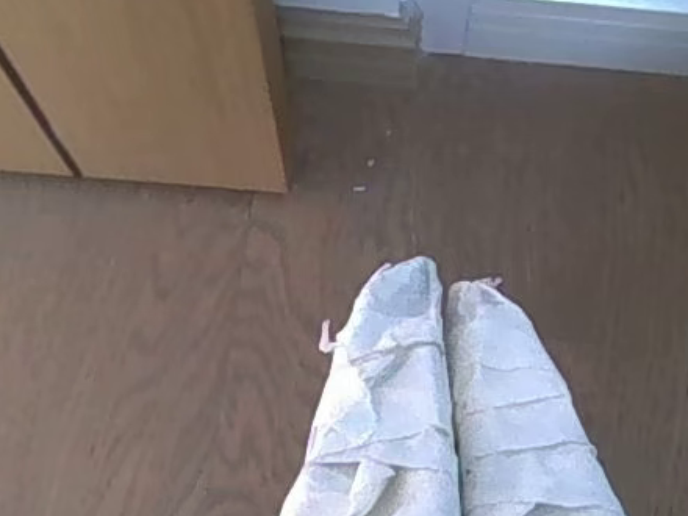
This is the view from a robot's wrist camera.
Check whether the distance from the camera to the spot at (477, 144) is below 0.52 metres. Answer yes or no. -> No
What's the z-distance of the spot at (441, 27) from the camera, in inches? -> Somewhere near 32.6 inches.
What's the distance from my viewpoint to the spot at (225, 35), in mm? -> I'd estimate 588 millimetres.
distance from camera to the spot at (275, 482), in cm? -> About 72.7 centimetres from the camera.
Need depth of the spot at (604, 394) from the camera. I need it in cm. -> Close to 75.7 centimetres.
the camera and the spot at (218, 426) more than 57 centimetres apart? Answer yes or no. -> Yes
